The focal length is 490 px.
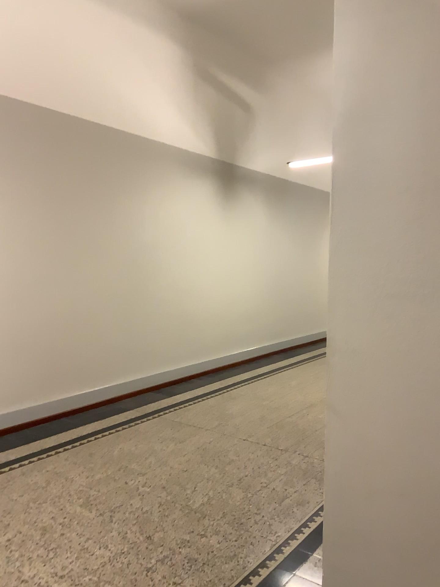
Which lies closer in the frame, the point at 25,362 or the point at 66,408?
the point at 25,362

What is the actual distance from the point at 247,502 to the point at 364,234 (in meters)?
2.27

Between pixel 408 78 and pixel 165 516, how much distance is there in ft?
8.72

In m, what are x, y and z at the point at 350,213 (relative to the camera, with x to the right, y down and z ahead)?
(0.40, -0.23, 1.50)

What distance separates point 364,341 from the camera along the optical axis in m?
1.48

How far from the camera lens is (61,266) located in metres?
4.85

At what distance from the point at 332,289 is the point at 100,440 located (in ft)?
10.5

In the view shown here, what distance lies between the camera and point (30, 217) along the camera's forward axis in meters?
4.52

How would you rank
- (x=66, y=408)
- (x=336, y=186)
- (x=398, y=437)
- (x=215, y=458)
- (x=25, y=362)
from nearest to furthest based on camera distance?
(x=398, y=437)
(x=336, y=186)
(x=215, y=458)
(x=25, y=362)
(x=66, y=408)

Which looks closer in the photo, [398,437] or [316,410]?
[398,437]

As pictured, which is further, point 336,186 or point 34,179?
point 34,179

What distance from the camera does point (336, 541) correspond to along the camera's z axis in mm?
1563

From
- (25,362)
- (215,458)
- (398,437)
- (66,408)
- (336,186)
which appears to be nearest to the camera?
(398,437)

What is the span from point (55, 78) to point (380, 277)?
14.2 ft

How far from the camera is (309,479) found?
347 cm

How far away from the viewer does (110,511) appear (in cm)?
299

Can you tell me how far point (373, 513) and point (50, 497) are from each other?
93.7 inches

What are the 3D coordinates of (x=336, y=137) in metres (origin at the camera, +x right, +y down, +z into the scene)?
(0.37, -0.47, 1.53)

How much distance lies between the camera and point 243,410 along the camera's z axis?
500 cm

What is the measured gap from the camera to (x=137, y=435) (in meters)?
4.26

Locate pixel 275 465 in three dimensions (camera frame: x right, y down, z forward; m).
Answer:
(0.42, 1.34, 3.69)

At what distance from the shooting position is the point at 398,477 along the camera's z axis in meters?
1.43

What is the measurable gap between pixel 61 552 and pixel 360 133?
2.49 m
